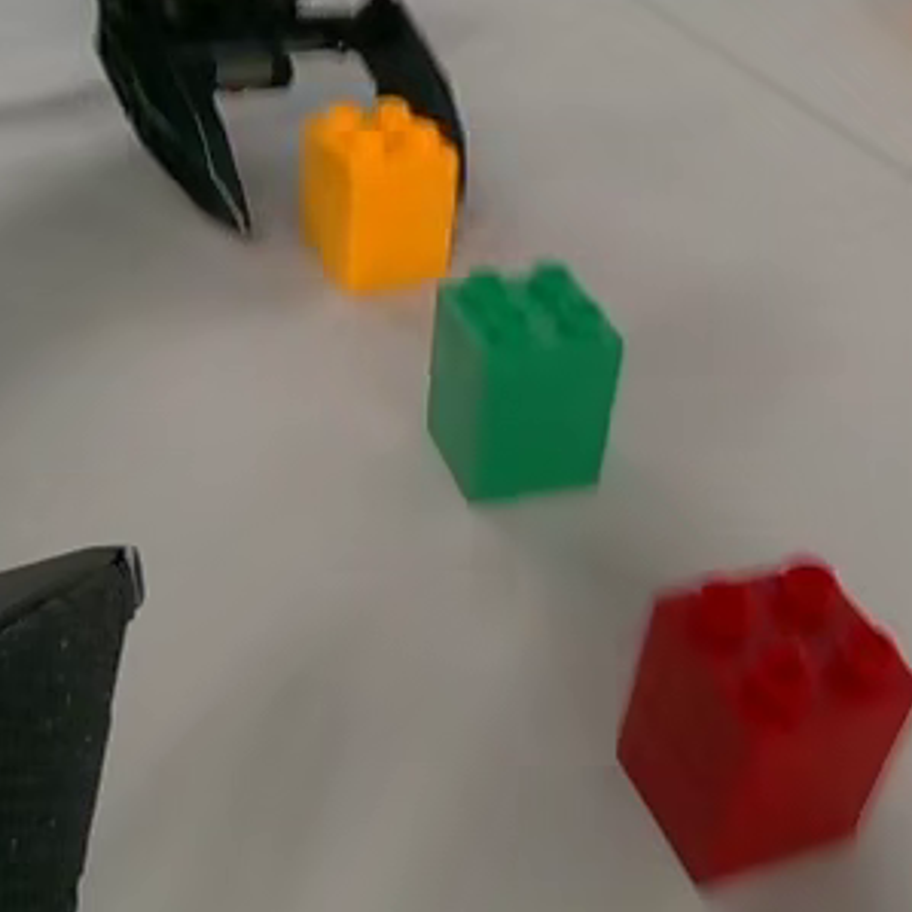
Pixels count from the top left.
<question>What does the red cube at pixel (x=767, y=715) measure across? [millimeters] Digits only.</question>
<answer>51</answer>
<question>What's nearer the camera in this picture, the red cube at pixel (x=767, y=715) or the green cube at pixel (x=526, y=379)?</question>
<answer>red cube</answer>
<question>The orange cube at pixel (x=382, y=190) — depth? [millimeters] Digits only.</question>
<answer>317</answer>
